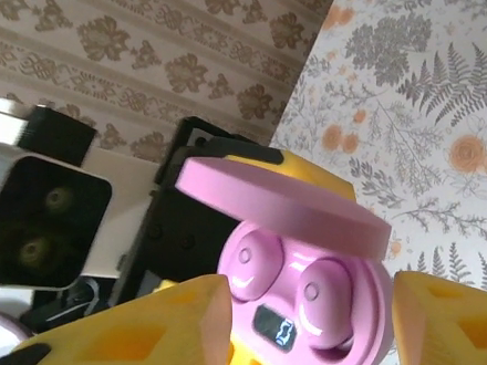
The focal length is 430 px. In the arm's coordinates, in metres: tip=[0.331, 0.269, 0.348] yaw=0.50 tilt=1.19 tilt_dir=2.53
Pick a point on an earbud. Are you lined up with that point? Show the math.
Earbud: pixel (323, 293)
Going straight down, the gripper lands at: (377, 302)
Offset right in the picture ≈ -0.010 m
Offset up in the picture ≈ 0.003 m
Picture right, in the arm's axes = (cos(yaw), sin(yaw)) = (cos(0.50), sin(0.50)) = (0.878, 0.479)
Picture up, in the arm's axes = (-sin(yaw), cos(yaw)) = (-0.479, 0.878)
Move = offset right × picture right + offset up × picture up = -0.010 × (0.878, 0.479) + 0.003 × (-0.479, 0.878) = (-0.010, -0.002) m
Target = tip + move = (0.331, 0.269) + (-0.010, -0.002) = (0.321, 0.267) m
Length of the move = √((-0.010)² + (-0.002)²) = 0.010 m
Lined up (within 0.02 m)? 0.010 < 0.02, so yes
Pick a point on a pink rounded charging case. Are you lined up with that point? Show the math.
Pink rounded charging case: pixel (301, 258)
Going straight down, the gripper lands at: (377, 302)
Offset right in the picture ≈ -0.021 m
Offset up in the picture ≈ 0.015 m
Picture right, in the arm's axes = (cos(yaw), sin(yaw)) = (cos(0.50), sin(0.50)) = (0.878, 0.479)
Picture up, in the arm's axes = (-sin(yaw), cos(yaw)) = (-0.479, 0.878)
Move = offset right × picture right + offset up × picture up = -0.021 × (0.878, 0.479) + 0.015 × (-0.479, 0.878) = (-0.026, 0.003) m
Target = tip + move = (0.331, 0.269) + (-0.026, 0.003) = (0.305, 0.272) m
Length of the move = √((-0.026)² + 0.003²) = 0.026 m
Lined up (within 0.02 m)? 0.026 ≥ 0.02, so no
